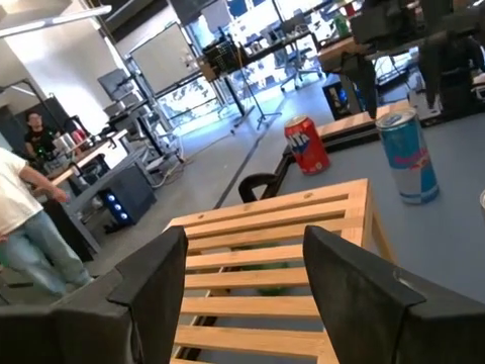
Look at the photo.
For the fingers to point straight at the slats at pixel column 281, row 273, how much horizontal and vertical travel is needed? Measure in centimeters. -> Right by 4 centimeters, down by 10 centimeters.
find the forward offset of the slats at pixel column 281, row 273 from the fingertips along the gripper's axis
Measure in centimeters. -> 12 centimeters.
